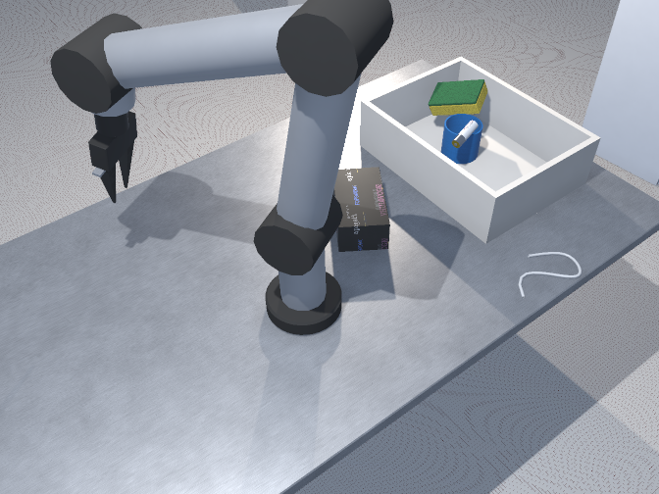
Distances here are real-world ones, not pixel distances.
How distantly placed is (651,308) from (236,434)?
4.716 ft

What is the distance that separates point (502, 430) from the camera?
5.635 feet

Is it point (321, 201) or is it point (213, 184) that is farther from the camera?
point (213, 184)

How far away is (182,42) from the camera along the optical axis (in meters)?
0.883

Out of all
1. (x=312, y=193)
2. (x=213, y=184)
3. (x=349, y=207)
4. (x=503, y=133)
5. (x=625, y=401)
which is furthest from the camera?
(x=625, y=401)

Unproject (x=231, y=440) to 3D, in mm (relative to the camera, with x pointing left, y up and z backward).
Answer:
(150, -298, -1044)

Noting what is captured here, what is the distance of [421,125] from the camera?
1.600 meters

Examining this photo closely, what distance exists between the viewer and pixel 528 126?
1498 millimetres

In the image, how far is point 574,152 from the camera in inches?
52.52

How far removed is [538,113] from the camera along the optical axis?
57.27 inches

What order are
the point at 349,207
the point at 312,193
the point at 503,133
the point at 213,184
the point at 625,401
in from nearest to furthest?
the point at 312,193 < the point at 349,207 < the point at 213,184 < the point at 503,133 < the point at 625,401

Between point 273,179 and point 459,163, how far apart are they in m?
0.412

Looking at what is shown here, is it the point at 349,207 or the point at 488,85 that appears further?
the point at 488,85

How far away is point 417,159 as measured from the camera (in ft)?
4.574

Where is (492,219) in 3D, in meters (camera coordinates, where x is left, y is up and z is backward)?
(-0.309, 0.053, -1.285)

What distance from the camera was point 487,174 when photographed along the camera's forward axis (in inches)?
57.93

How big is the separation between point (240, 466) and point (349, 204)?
1.767 ft

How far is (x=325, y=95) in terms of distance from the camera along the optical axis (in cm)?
81.2

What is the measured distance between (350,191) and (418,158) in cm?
16.4

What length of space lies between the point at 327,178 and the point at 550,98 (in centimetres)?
206.9

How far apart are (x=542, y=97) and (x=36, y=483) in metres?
2.382

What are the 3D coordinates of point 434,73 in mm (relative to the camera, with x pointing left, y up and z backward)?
(-241, 398, -1549)
